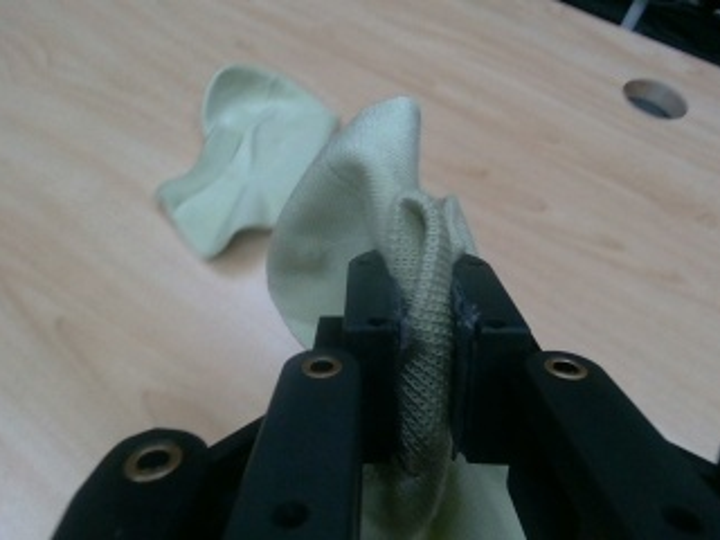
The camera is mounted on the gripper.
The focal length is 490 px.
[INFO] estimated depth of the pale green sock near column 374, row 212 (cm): 10
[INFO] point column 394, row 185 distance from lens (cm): 10
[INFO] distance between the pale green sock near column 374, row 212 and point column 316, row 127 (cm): 21
